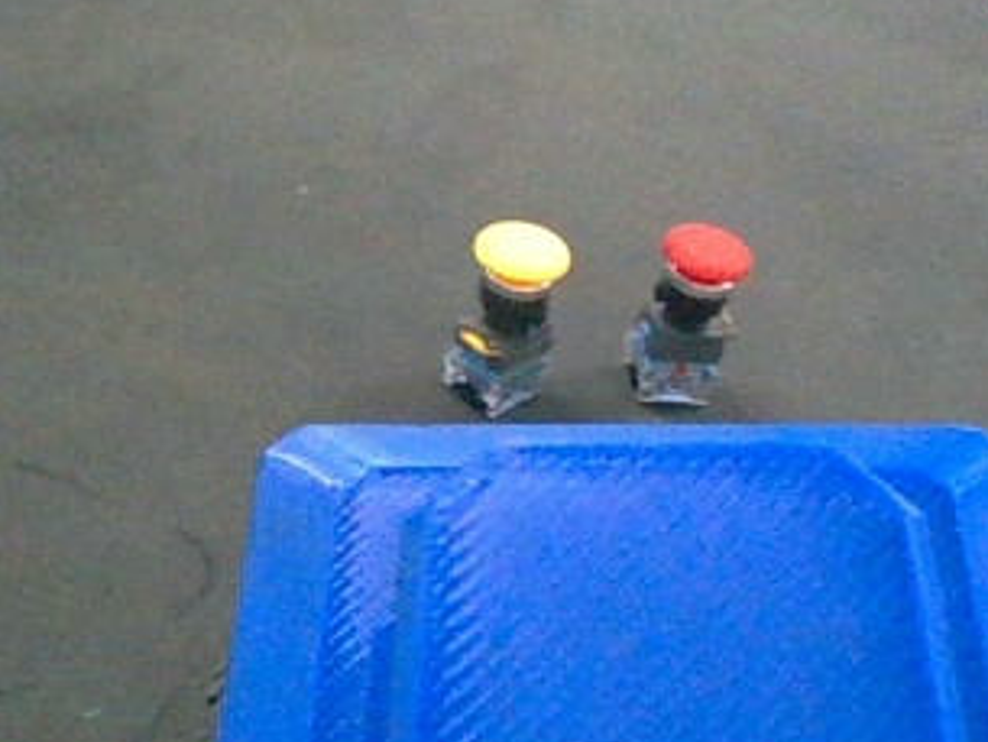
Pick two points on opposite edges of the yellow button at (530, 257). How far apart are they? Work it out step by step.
True size ≈ 3.7 cm
Opposite edges: (477, 257), (568, 257)
Apparent size = 568 − 477 = 91 px
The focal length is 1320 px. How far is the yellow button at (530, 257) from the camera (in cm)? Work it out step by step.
Depth = focal length × true size ÷ apparent size = 1320 × 3.7 ÷ 91 = 53.7 cm
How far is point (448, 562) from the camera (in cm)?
7.1
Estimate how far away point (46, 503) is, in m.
0.479
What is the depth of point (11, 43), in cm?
77.4
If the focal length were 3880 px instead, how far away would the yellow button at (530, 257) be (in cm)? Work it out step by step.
Depth = focal length × true size ÷ apparent size = 3880 × 3.7 ÷ 91 = 157.8 cm
